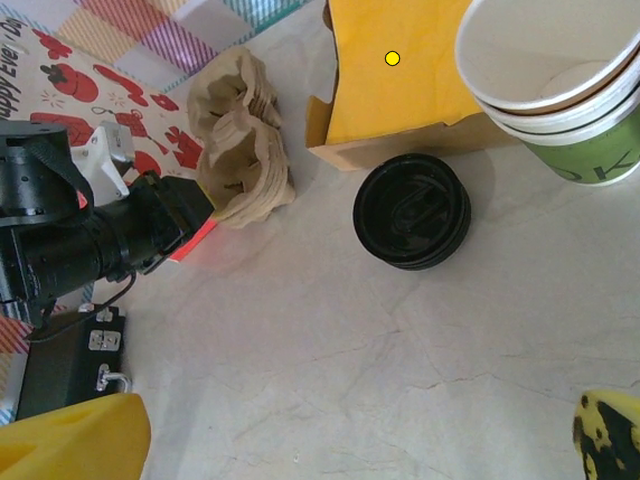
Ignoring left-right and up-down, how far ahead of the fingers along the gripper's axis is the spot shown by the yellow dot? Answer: 0.370 m
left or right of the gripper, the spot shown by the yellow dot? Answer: right
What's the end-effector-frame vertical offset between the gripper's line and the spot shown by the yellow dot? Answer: up: 0.052 m
